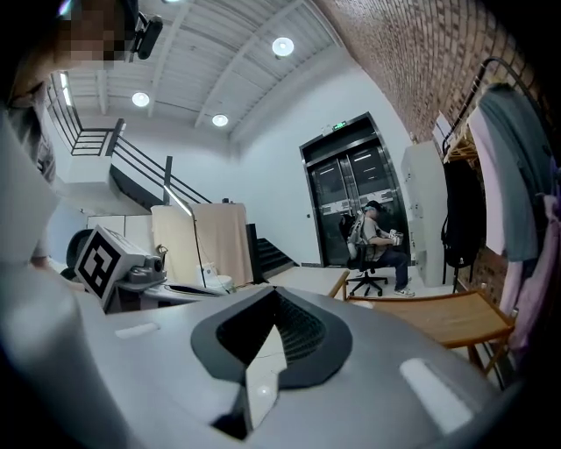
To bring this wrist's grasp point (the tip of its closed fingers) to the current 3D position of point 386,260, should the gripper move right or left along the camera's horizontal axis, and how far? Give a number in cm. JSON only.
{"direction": "right", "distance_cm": 134.9}

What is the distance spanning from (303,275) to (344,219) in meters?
1.655

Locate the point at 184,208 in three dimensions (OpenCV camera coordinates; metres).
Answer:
(-1.001, -0.138, 1.244)

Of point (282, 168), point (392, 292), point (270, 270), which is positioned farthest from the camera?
point (282, 168)

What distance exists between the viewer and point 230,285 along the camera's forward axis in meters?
1.891

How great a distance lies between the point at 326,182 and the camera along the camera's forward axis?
10.085ft

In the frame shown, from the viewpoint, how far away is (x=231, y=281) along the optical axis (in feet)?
6.327

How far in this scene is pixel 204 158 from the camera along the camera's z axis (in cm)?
417.9

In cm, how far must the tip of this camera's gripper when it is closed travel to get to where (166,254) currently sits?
262.3

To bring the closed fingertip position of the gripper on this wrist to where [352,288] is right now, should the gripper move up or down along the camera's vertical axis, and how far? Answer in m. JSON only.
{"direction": "down", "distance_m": 0.996}

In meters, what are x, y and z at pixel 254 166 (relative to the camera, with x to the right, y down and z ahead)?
(-0.845, -1.982, 4.528)

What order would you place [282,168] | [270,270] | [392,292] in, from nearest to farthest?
[392,292], [270,270], [282,168]

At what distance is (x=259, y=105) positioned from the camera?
12.866 ft

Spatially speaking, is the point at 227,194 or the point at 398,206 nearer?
the point at 398,206

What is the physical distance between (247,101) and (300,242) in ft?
17.140

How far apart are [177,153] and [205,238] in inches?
135.30

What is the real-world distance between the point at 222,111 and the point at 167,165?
321.5cm

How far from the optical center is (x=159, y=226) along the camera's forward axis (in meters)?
1.823

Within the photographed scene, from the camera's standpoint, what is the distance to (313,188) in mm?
3239

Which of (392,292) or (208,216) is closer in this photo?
(392,292)

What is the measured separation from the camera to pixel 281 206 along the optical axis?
12.541 ft

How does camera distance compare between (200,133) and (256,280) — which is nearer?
(256,280)

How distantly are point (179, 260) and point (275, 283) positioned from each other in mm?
1891

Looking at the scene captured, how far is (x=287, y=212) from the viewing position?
3.692 metres

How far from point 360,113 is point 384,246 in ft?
9.371

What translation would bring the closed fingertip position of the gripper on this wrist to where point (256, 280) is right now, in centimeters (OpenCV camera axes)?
(-46.1, 121.7, 258.5)

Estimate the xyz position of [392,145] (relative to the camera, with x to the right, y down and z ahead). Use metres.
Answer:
(2.208, -1.473, 1.878)
